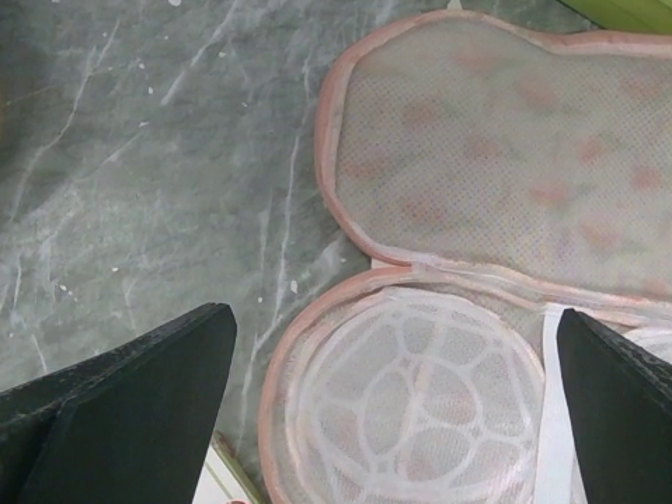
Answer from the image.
Q: Does the laundry bag at 554,170 lie closer than 0.2 metres to the tips of the claw? Write 1 for yes and 0 for no.
A: 0
